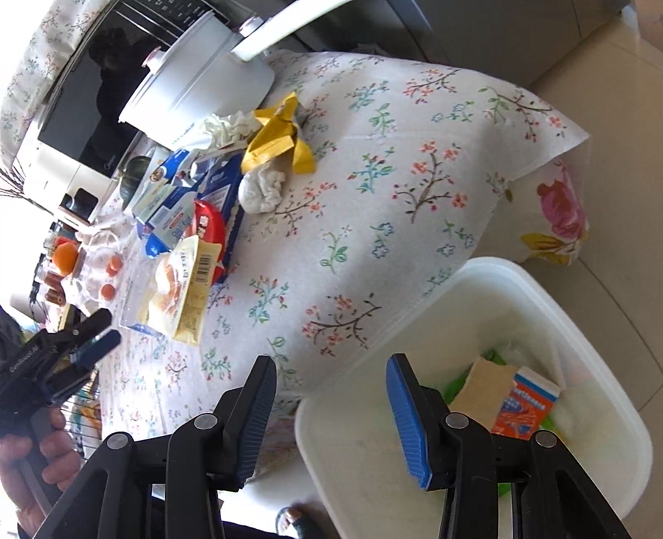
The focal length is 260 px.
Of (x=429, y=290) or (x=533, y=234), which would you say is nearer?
(x=429, y=290)

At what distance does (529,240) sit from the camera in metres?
0.253

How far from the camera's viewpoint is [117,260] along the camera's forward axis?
24.30 inches

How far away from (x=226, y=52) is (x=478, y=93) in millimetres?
351

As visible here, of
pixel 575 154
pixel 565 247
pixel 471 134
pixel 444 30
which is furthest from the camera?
pixel 444 30

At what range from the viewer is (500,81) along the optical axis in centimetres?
17.1

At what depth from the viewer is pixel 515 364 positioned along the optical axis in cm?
33.5

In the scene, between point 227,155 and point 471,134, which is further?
point 227,155

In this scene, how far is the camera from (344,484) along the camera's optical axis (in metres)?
0.218

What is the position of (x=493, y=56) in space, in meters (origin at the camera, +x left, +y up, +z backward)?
(-0.271, 0.374, -0.350)

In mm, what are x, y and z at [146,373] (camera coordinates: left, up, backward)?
(259, -131, -351)

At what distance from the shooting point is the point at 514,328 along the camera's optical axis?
0.296 metres

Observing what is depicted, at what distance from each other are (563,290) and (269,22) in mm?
541

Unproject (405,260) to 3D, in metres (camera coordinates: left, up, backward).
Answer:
(-0.049, 0.013, -0.197)

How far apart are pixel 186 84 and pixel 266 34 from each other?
0.127 m

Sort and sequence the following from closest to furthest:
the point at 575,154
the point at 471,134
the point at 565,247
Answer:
the point at 471,134, the point at 575,154, the point at 565,247

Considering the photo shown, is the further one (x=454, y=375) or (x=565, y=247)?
(x=454, y=375)

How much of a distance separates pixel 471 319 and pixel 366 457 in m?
0.171

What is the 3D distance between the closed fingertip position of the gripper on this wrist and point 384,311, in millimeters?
92

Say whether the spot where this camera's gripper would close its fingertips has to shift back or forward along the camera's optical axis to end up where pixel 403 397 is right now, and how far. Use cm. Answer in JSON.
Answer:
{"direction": "back", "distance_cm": 3.7}

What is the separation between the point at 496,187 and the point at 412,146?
6.9cm

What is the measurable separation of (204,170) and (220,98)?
13.5 cm

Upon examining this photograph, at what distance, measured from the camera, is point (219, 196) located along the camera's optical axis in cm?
31.4

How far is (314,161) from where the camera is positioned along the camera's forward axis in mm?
259

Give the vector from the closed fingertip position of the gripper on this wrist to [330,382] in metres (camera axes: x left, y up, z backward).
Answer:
(0.002, -0.047, -0.104)

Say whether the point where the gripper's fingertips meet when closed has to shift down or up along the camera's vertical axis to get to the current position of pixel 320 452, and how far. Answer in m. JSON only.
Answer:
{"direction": "down", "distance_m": 0.113}

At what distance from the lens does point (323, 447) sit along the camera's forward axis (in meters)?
0.236
